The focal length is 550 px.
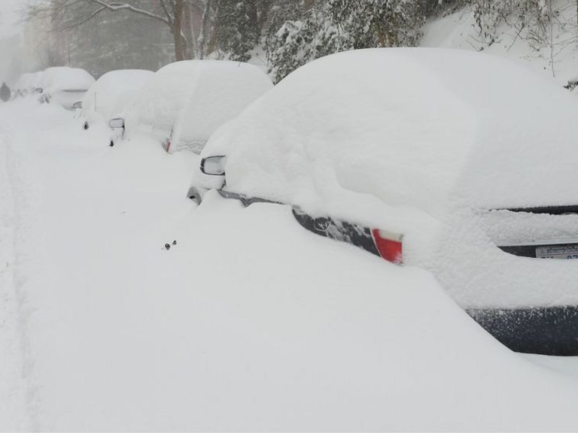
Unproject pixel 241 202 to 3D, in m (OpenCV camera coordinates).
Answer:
(-0.35, -0.10, 4.02)

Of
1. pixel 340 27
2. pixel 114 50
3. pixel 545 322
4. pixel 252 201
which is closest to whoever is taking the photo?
pixel 545 322

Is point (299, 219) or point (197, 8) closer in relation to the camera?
point (299, 219)

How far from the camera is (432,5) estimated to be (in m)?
12.8

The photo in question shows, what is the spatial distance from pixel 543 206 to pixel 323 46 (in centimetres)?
1111

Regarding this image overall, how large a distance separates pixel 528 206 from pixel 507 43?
368 inches

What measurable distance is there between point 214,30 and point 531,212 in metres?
19.1

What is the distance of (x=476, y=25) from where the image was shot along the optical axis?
37.7ft

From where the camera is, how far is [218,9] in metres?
19.9

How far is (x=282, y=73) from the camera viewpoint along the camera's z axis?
47.5 feet

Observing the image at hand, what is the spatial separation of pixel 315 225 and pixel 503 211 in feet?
3.49

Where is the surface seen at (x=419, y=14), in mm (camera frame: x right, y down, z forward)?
(2988, -4624, 12577)

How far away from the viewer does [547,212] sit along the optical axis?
7.85ft

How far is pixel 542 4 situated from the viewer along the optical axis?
10.1 meters

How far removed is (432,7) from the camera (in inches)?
507

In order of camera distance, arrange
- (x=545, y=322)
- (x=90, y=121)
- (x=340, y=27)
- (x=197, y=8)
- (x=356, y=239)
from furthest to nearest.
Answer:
(x=197, y=8)
(x=90, y=121)
(x=340, y=27)
(x=356, y=239)
(x=545, y=322)

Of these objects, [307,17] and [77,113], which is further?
[77,113]

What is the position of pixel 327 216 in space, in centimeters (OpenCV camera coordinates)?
(21, 0, 299)

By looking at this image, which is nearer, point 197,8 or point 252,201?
point 252,201

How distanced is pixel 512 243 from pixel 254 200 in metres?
1.90

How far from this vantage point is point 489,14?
36.0 ft

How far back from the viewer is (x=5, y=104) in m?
33.1

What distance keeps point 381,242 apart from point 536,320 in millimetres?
745
